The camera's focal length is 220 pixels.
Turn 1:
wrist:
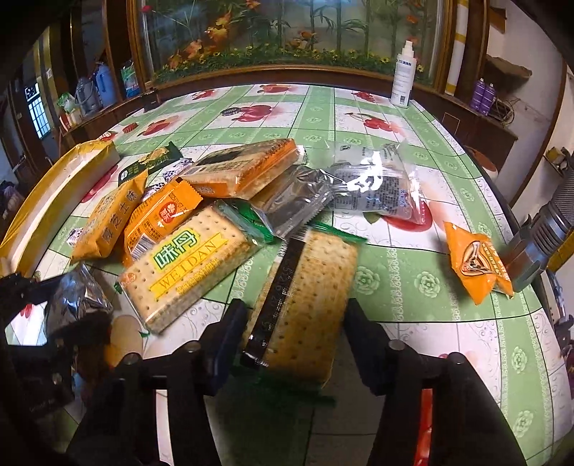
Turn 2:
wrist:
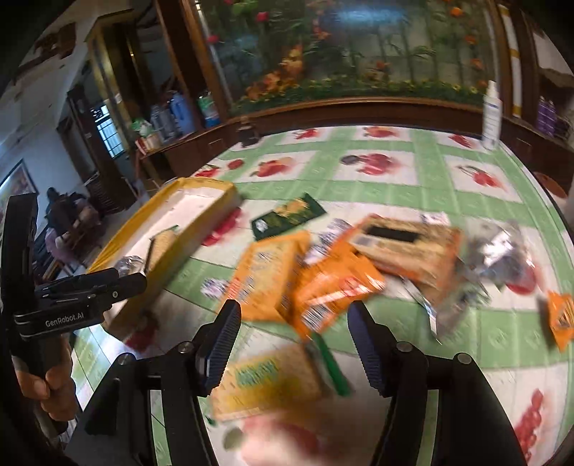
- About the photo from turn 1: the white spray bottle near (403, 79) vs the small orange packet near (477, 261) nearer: the small orange packet
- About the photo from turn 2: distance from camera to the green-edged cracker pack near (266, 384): 135 millimeters
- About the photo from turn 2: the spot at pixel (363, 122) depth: 1040 millimeters
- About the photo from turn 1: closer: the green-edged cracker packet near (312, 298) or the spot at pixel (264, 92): the green-edged cracker packet near (312, 298)
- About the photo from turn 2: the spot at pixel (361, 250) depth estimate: 192 millimeters
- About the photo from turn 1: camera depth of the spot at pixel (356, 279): 139 millimeters
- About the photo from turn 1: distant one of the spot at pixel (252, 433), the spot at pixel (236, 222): the spot at pixel (236, 222)
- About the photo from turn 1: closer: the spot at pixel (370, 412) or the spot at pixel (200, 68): the spot at pixel (370, 412)
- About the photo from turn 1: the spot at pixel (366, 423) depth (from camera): 85 millimeters
